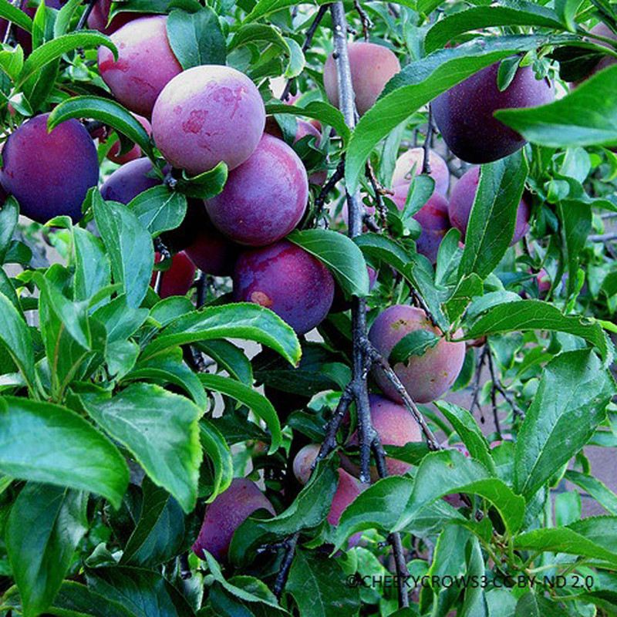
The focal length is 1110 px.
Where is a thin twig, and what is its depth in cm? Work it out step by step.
Position in the image: (404, 396)
Edges: (367, 340), (439, 449)
Span in pixels = sqrt((439 - 367)**2 + (449 - 340)**2) = 131 px
Physical span ~ 6.2 cm
Depth = focal length * physical span / span in pixels = 1110 * 6.2 / 131 = 52.5 cm
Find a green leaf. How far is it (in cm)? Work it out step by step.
Position in the image: (426, 90)
Edges: (345, 160), (572, 37)
Span in pixels = sqrt((572 - 345)**2 + (160 - 37)**2) = 258 px
Physical span ~ 10.5 cm
Depth = focal length * physical span / span in pixels = 1110 * 10.5 / 258 = 45.2 cm
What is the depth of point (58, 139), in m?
0.55
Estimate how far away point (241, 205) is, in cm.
52.8
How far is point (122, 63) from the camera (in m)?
0.53
